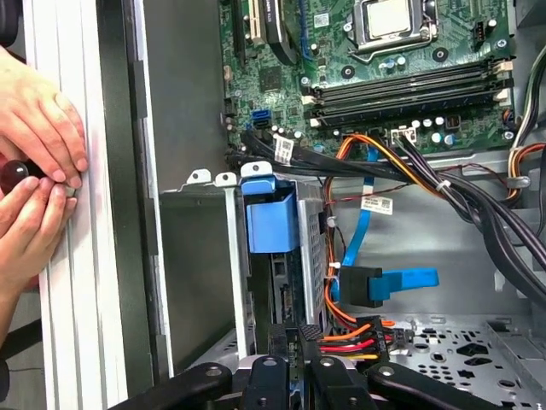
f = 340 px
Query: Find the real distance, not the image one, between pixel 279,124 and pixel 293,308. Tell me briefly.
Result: Taking depth into account, pixel 279,124 and pixel 293,308 are 19.5cm apart.
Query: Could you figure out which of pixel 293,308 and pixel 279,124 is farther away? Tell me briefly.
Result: Between pixel 293,308 and pixel 279,124, the object deeper in the scene is pixel 279,124.
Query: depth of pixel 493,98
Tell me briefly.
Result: Pixel 493,98 has a depth from the camera of 25.7cm.
